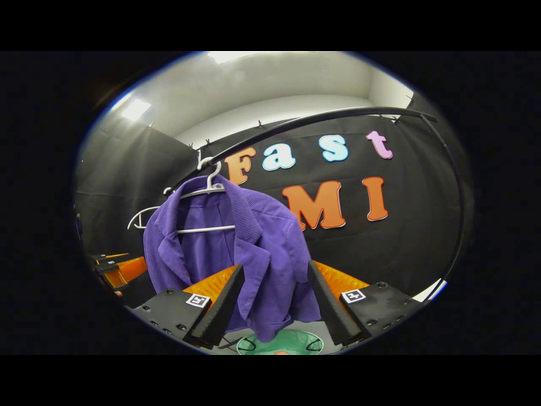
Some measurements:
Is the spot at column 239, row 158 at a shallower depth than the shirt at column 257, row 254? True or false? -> false
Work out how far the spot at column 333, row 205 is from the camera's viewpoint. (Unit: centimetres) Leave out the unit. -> 77.1
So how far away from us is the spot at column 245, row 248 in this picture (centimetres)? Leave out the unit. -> 27.0
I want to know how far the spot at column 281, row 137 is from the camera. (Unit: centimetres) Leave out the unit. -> 95.9
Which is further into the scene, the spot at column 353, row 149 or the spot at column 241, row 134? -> spot at column 241, row 134
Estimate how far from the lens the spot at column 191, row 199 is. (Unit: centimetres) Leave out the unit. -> 30.4
